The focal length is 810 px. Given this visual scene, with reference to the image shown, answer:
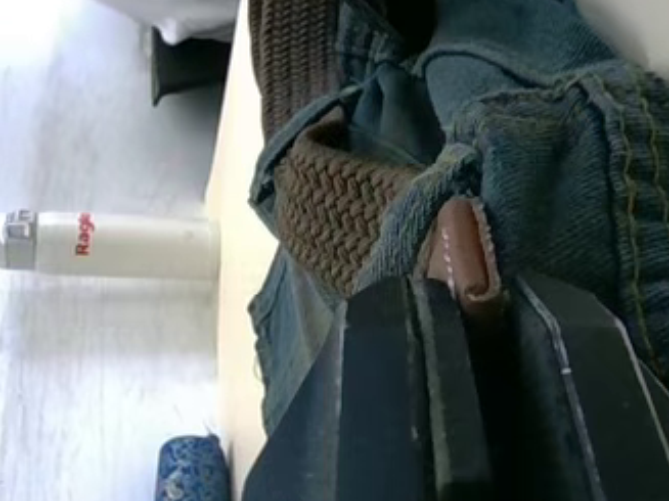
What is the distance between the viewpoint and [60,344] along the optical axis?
2.609 feet

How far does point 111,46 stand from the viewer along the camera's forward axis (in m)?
1.084

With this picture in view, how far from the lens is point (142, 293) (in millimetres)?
848

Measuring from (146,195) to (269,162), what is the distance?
707mm

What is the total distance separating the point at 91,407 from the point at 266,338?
0.299 meters

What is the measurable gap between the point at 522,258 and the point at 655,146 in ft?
0.096

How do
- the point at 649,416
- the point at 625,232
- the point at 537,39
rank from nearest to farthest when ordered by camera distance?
the point at 649,416
the point at 625,232
the point at 537,39

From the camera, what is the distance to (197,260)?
0.818 meters

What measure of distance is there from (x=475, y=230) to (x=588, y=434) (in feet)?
0.148

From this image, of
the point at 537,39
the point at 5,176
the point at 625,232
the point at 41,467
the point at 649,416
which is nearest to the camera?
the point at 649,416

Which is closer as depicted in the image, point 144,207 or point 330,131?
point 330,131

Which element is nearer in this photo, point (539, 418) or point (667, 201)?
point (539, 418)

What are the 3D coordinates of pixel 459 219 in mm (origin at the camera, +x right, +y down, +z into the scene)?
(16, -4, 104)

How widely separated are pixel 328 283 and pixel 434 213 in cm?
9.8

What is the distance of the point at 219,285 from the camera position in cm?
82.4

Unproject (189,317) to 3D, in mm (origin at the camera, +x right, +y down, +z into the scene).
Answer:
(-149, 70, 838)

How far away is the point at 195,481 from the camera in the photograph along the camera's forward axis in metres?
0.665

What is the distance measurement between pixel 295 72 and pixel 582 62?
137 mm

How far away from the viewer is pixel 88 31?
1.095 metres

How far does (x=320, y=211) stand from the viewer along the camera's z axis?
0.700ft

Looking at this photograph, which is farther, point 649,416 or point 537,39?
point 537,39

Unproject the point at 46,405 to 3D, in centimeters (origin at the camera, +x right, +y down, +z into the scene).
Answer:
(-26.6, 14.4, 75.4)

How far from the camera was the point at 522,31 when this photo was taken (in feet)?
0.604
